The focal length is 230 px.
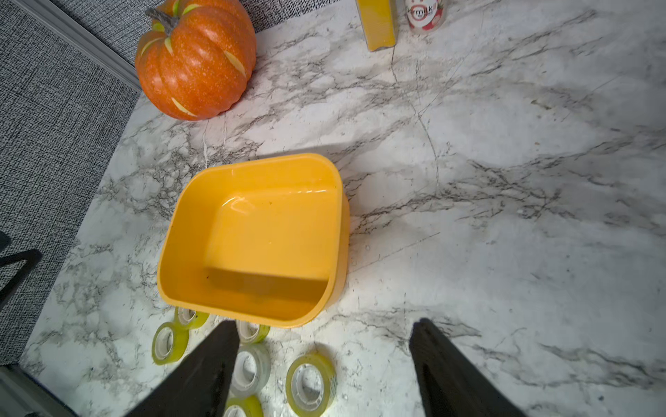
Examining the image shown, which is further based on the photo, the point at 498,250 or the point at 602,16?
the point at 602,16

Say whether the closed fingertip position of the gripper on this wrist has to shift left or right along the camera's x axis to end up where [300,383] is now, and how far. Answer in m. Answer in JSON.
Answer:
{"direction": "left", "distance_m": 0.027}

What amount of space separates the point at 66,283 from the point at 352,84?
0.702m

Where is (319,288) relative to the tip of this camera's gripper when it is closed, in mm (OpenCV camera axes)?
(-8, 39, 172)

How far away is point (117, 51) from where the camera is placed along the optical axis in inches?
25.09

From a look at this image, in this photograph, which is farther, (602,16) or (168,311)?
(168,311)

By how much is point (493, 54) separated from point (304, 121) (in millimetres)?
260

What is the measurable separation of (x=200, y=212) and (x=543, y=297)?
0.406m

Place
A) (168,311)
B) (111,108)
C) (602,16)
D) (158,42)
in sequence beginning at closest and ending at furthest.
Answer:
(602,16), (168,311), (158,42), (111,108)

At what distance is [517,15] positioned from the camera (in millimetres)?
287

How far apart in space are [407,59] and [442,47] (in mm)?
46

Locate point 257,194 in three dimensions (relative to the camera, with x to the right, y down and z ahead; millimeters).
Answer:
(-103, -15, 352)

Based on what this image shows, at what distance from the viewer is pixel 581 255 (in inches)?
7.56

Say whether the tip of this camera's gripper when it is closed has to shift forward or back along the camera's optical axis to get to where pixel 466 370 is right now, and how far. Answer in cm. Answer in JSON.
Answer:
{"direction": "back", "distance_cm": 2.7}

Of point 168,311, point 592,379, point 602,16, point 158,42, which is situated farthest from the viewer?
point 158,42

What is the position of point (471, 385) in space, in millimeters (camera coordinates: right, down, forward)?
(40, 46, 63)

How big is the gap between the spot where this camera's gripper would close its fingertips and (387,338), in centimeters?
16.0

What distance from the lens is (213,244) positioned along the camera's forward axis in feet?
1.186

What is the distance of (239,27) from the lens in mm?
391

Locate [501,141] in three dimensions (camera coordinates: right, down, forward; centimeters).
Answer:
(18.6, -6.2, 24.6)

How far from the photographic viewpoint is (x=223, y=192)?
0.363 metres

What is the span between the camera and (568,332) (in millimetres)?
180

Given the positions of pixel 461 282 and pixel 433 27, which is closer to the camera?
pixel 461 282

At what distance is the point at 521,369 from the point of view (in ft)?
0.602

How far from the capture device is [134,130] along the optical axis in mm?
625

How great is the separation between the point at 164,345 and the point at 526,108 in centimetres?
52.8

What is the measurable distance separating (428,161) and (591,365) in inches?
7.90
